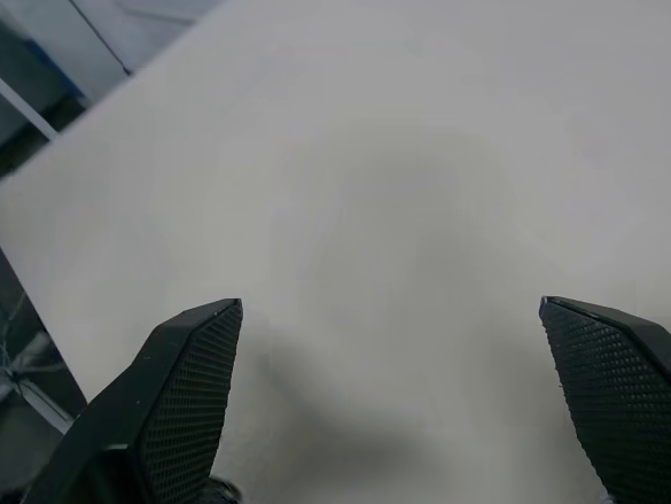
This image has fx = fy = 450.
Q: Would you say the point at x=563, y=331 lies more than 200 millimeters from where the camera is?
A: Nope
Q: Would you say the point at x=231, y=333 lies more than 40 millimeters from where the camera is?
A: Yep
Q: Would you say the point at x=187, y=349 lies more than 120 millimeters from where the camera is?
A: Nope
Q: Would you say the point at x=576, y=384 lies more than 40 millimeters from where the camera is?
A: Yep
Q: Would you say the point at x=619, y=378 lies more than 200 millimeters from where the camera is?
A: Nope
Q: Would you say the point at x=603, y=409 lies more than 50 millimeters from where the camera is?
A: Yep
